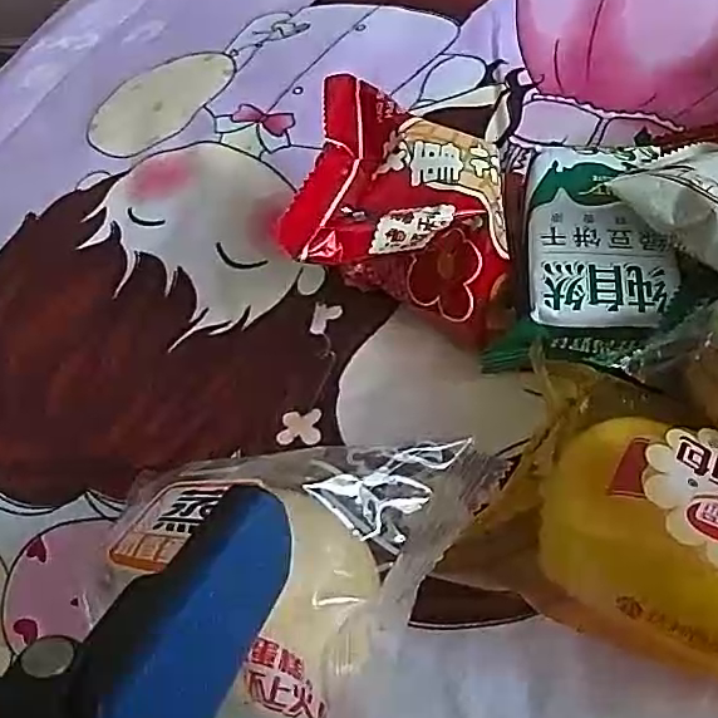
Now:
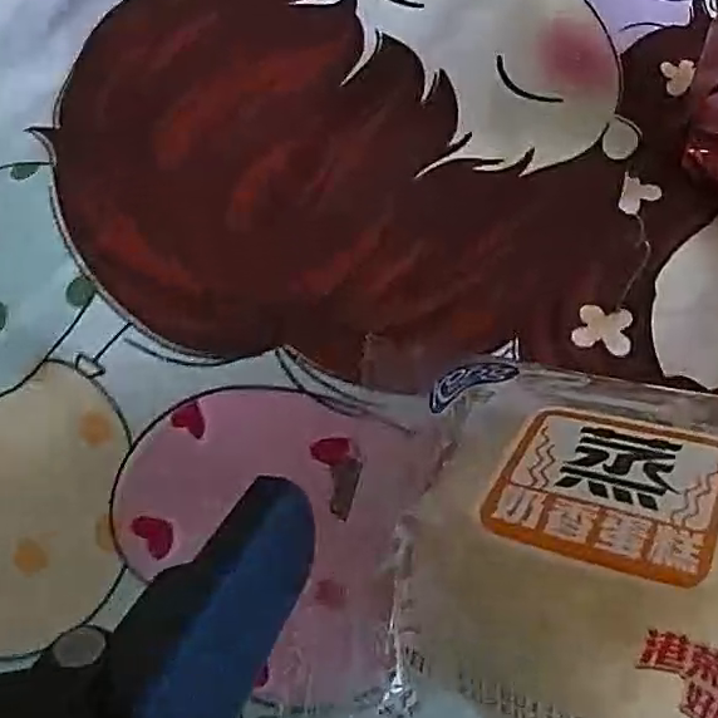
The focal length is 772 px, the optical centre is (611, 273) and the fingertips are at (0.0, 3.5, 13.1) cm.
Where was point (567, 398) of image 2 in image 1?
[190, 475]
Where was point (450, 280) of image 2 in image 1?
[190, 418]
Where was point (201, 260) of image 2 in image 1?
[34, 443]
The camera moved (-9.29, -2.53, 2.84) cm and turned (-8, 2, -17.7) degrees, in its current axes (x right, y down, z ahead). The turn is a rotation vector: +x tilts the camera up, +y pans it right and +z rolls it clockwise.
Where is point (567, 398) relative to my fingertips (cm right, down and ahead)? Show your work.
In image 1: (190, 475)
Lens distortion: too large to triangulate
Depth ≈ 12.2 cm
Right of the camera = (x − centre x) × depth ÷ focal length = (567 − 611) × 12.2 ÷ 772 = -0.7 cm
Down from the camera = (y − centre y) × depth ÷ focal length = (398 − 273) × 12.2 ÷ 772 = 2.0 cm
Offset = (right, down, depth) − fingertips = (-0.7, 2.0, 12.2) − (0.0, 3.5, 13.1) = (-0.7, -1.5, -0.9) cm
Between the fingers? maybe
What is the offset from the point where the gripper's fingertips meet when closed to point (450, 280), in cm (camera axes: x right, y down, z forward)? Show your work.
In image 1: (190, 418)
Lens distortion: too large to triangulate
Depth ≈ 15.9 cm
Right of the camera = (x − centre x) × depth ÷ focal length = (450 − 611) × 15.9 ÷ 772 = -3.3 cm
Down from the camera = (y − centre y) × depth ÷ focal length = (280 − 273) × 15.9 ÷ 772 = 0.1 cm
Offset = (right, down, depth) − fingertips = (-3.3, 0.1, 15.9) − (0.0, 3.5, 13.1) = (-3.3, -3.4, 2.8) cm
Between the fingers? no
